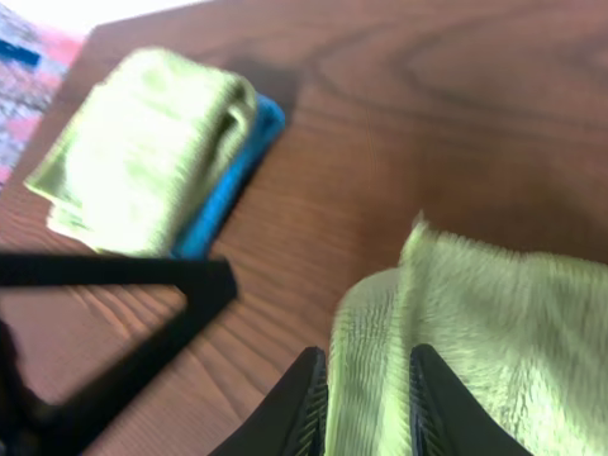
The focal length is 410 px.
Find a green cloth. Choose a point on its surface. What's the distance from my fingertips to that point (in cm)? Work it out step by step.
Where the fingertips would meet: at (361, 377), depth ≈ 9.5 cm
Green cloth: at (151, 141), depth ≈ 27.8 cm
Ahead = object depth − fingertip depth = 27.8 − 9.5 = 18.3 cm
Right of the fingertips ≈ -14.3 cm
Down from the fingertips ≈ -9.3 cm
Total distance = √(ahead² + right² + down²) = √(18.3² + (-14.3)² + (-9.3)²) = 25.0 cm
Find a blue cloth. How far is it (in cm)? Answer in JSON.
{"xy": [195, 238], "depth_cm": 29.7}
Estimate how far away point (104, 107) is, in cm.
29.9
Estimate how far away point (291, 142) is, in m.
0.30
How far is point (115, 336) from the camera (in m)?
0.33
